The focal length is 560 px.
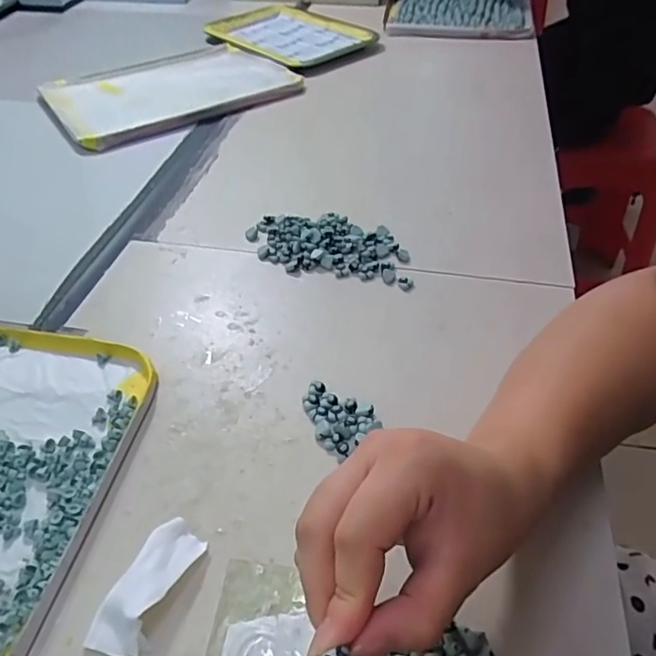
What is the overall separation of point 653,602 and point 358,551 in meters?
0.329

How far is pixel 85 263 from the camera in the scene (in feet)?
1.654

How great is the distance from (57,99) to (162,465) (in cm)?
59.5

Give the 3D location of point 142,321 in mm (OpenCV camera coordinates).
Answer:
(-148, -5, 446)

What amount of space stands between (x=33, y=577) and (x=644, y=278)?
0.405 metres

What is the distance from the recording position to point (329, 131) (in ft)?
2.793

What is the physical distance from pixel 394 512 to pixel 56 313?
0.368m

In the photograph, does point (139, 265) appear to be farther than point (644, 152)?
No

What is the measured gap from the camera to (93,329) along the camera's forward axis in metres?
0.438

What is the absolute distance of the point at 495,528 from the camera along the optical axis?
8.51 inches

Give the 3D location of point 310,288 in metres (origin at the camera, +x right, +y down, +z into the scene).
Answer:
(-0.015, -0.033, 0.474)

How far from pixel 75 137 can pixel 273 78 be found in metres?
0.290

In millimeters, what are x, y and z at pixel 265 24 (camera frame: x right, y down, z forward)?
(-109, -521, 975)

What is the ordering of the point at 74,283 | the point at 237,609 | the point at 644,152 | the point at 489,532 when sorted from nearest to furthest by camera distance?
the point at 489,532 < the point at 237,609 < the point at 74,283 < the point at 644,152

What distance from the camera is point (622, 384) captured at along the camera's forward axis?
310 millimetres

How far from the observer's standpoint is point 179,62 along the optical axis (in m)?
0.855

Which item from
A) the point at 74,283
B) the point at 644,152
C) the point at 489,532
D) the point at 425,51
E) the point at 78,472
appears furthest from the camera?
the point at 644,152

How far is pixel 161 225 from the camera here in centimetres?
54.8

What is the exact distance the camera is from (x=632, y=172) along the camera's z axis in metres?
1.226

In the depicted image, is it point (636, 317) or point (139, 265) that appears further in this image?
point (139, 265)

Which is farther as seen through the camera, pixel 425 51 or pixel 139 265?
pixel 425 51

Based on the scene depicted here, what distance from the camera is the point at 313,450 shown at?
0.357 meters

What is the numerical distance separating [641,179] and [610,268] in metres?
0.591
